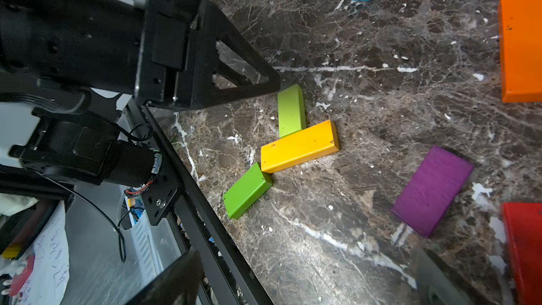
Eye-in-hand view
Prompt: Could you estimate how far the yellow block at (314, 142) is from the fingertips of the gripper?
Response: 0.136 metres

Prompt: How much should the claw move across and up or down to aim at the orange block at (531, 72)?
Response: Right 0.159 metres / up 0.057 metres

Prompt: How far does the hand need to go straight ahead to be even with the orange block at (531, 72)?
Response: 0.094 metres

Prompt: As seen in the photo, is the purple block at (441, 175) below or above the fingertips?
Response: Above

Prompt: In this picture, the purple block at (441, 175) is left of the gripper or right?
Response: Right

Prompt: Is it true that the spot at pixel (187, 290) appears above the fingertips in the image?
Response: No

